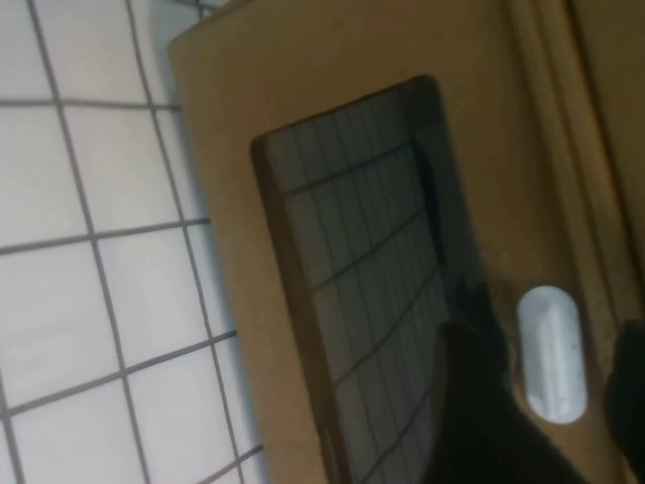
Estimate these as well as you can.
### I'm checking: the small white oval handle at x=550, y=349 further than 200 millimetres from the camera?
No.

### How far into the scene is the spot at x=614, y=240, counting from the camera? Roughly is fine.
159 millimetres.

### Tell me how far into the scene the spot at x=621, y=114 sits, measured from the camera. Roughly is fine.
158 millimetres.

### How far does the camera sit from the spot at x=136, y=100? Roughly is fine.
236 millimetres.

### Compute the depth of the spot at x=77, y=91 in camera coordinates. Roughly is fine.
217 millimetres.

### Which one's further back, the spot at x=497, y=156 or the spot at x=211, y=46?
The spot at x=211, y=46.

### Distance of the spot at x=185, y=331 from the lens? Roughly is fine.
231 millimetres.

